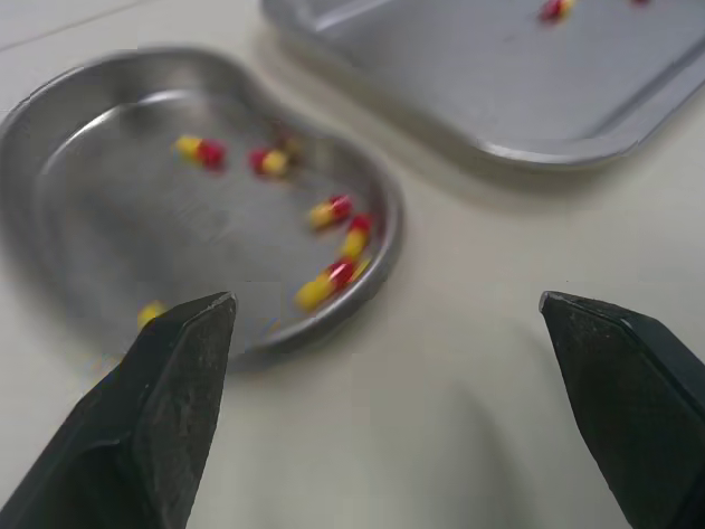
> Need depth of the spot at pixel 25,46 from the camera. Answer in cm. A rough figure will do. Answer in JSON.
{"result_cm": 26}
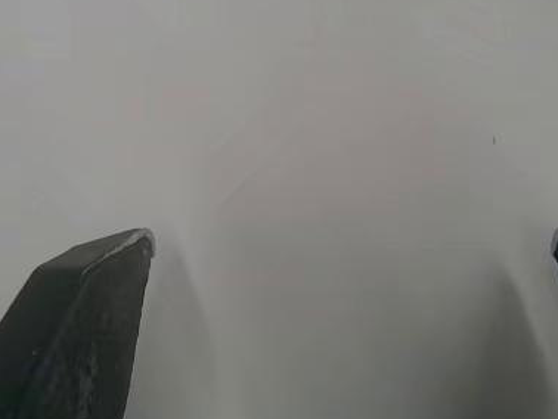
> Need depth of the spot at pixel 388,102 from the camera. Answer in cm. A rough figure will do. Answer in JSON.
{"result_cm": 13}
